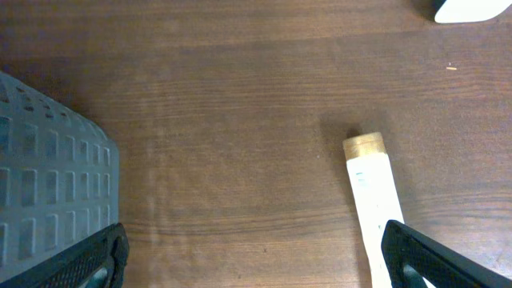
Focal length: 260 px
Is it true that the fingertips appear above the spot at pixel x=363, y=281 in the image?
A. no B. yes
B

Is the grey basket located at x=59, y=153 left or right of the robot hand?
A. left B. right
A

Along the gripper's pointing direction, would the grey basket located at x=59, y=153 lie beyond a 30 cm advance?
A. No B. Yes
A

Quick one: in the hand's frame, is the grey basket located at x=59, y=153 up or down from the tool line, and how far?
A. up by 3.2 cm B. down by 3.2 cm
B

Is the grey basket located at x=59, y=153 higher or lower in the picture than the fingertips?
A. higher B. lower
A

